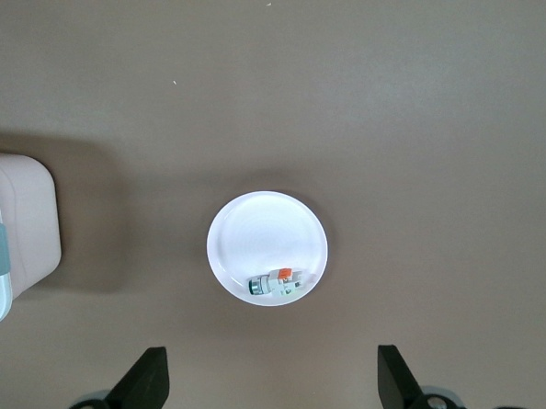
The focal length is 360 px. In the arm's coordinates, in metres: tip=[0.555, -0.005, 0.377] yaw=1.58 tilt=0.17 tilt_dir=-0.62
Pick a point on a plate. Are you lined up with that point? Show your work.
Plate: pixel (264, 232)
Going straight down, the gripper lands at: (311, 198)
Error right in the image: about -0.071 m
Error up in the image: about -0.051 m
Image right, in the arm's axes = (cos(yaw), sin(yaw)) = (cos(1.58), sin(1.58)) = (-0.009, 1.000)
Image up, in the arm's axes = (-sin(yaw), cos(yaw)) = (-1.000, -0.009)
Move = error right * image right + error up * image up = -0.071 * (-0.009, 1.000) + (-0.051) * (-1.000, -0.009) = (0.052, -0.071) m
Target = tip + move = (0.555, -0.005) + (0.052, -0.071) = (0.607, -0.076) m
Length of the move = sqrt(0.052^2 + (-0.071)^2) = 0.088 m
Lined up (within 0.02 m)? 0.088 >= 0.02, so no
